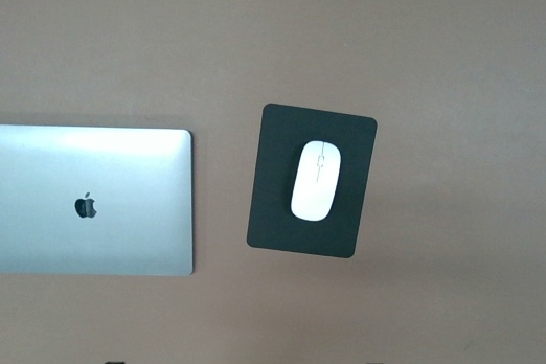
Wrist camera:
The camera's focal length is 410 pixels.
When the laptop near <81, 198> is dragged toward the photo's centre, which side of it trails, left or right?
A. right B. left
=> B
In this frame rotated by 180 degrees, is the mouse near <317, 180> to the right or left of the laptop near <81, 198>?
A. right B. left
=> B
